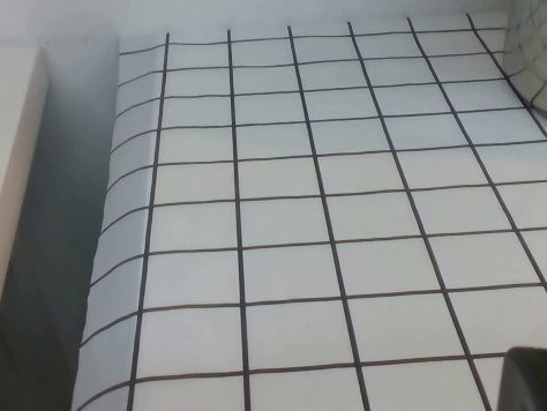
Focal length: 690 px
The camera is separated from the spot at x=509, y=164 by 43 cm.
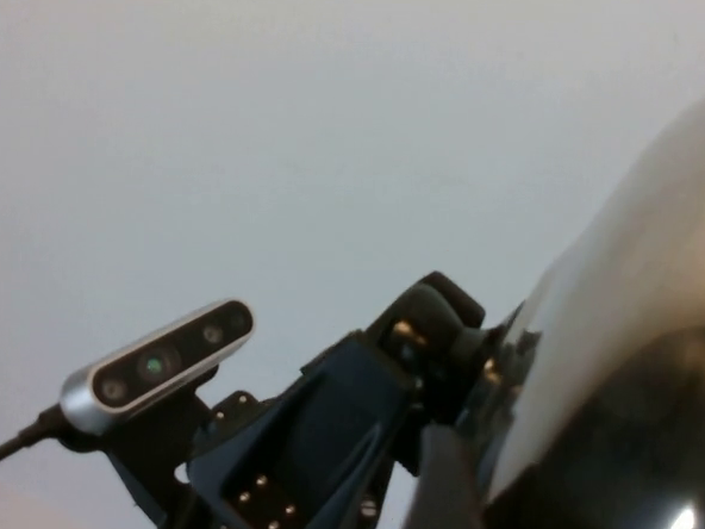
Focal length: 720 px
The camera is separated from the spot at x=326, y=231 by 69 cm.
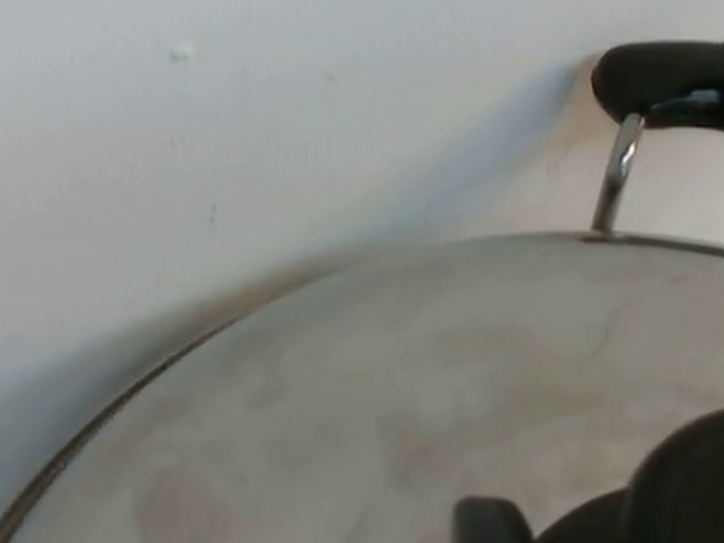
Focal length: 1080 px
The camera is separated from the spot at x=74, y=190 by 21 cm.
